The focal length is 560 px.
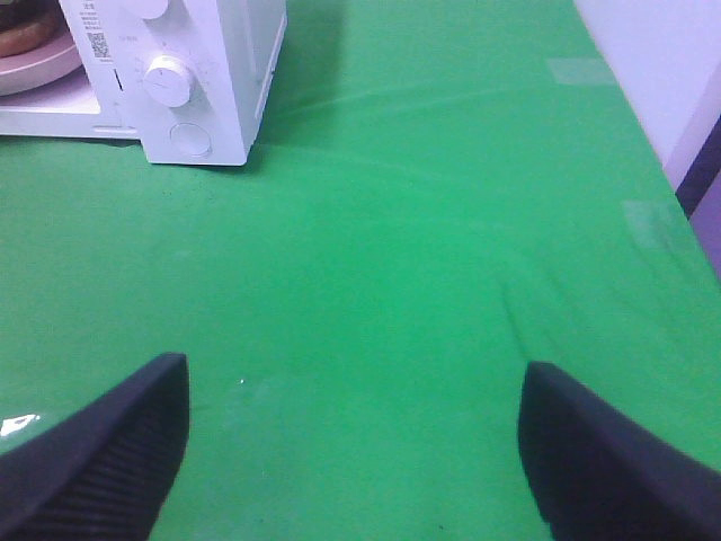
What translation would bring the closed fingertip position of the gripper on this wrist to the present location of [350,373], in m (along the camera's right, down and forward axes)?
(-0.008, 0.056, 0.281)

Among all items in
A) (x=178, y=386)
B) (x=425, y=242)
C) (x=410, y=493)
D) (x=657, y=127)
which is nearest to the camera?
(x=178, y=386)

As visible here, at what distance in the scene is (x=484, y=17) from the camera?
2.468 ft

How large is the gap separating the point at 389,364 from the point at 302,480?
99 millimetres

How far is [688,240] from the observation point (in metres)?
0.49

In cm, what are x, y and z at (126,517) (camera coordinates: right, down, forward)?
(-3.6, 4.1, 8.8)

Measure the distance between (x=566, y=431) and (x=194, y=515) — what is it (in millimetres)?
302

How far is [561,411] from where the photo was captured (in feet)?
0.34

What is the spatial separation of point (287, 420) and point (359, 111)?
359 millimetres

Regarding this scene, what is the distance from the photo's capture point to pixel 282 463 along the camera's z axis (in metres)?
0.36

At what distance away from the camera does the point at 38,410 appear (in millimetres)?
383

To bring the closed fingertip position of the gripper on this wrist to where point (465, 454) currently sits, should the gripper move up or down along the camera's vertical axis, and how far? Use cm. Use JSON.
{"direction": "down", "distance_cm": 10.0}

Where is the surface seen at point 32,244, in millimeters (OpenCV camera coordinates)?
(-278, -5, 481)

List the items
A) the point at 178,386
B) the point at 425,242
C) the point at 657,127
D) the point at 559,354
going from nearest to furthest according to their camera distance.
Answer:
the point at 178,386
the point at 559,354
the point at 425,242
the point at 657,127

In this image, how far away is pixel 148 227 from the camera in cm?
49.5

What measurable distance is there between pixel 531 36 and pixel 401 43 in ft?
0.54

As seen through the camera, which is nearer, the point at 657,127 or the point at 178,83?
the point at 178,83

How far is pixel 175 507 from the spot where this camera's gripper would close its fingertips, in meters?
0.28

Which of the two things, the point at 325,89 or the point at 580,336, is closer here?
the point at 580,336

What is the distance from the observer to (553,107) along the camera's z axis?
0.62 metres

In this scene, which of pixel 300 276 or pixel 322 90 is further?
pixel 322 90

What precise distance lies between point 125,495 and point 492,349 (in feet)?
1.16

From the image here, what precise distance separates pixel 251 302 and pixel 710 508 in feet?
1.29

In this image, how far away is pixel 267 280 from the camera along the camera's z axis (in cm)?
45.6

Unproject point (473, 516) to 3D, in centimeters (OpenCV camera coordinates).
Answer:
(6.7, 15.9, 33.9)

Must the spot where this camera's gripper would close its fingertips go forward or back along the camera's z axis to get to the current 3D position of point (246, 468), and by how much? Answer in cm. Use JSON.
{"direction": "forward", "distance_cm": 23.7}

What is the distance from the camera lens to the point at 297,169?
54.8 cm
